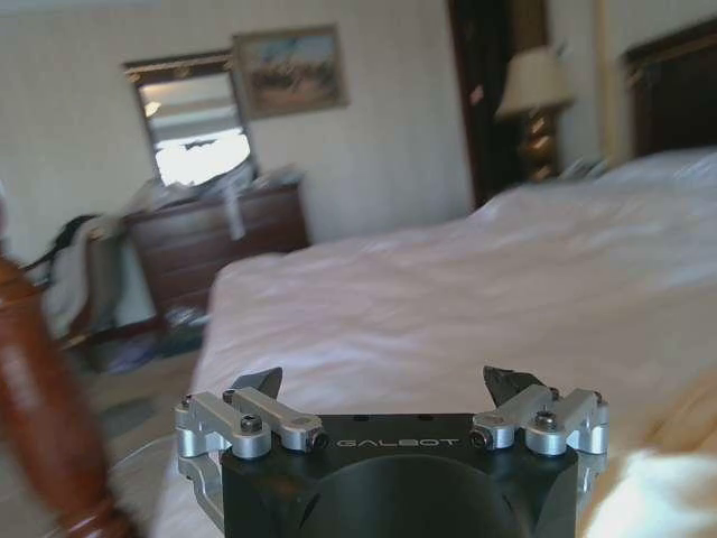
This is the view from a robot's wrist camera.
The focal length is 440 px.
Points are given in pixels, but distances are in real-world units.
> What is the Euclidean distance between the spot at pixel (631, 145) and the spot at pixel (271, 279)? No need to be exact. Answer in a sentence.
They're about 2.0 m apart.
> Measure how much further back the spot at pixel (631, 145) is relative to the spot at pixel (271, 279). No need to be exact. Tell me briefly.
About 1.0 m.
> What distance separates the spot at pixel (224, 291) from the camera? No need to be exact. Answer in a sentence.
It's 1.3 m away.
